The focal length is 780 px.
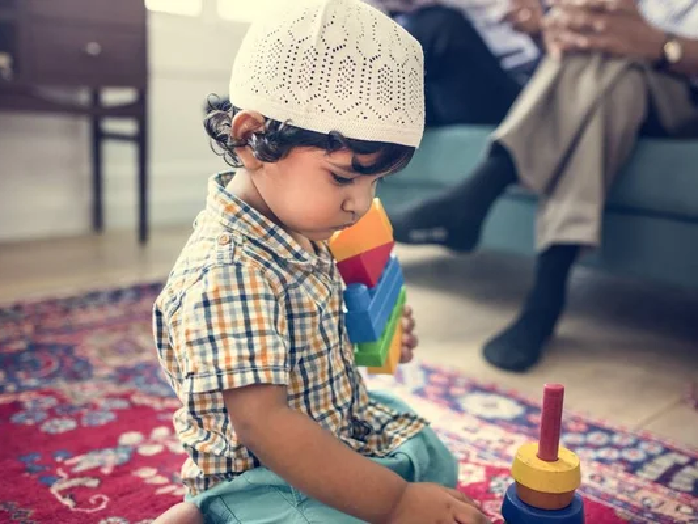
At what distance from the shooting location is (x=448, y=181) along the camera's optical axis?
160 centimetres

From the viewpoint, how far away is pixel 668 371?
1233 millimetres

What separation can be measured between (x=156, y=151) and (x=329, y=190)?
1889 millimetres

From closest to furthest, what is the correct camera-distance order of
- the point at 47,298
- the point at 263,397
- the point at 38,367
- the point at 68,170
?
the point at 263,397 < the point at 38,367 < the point at 47,298 < the point at 68,170

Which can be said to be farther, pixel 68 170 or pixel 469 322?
pixel 68 170

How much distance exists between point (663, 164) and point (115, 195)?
1548 millimetres

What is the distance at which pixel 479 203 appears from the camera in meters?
1.30

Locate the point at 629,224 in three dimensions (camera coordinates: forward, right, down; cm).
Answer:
(134, 49, -6)

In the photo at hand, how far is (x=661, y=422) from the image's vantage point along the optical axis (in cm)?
102

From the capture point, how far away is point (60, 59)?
5.78 feet

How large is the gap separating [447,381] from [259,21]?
2.22 ft

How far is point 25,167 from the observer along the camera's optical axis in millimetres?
2065

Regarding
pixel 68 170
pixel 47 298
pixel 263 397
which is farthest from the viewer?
pixel 68 170

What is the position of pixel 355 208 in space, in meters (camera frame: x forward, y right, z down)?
(0.60, 0.01, -0.04)

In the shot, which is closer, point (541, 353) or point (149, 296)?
point (541, 353)

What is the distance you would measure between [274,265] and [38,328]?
2.68 ft

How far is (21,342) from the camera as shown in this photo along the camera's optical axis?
1192mm

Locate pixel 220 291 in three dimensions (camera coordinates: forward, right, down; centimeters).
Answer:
(55, -9, 2)

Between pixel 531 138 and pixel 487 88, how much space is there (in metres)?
0.28

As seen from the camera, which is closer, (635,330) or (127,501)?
(127,501)

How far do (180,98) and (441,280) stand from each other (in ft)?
3.58

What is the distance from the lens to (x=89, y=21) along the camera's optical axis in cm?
180

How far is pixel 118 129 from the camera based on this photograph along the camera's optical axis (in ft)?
7.47
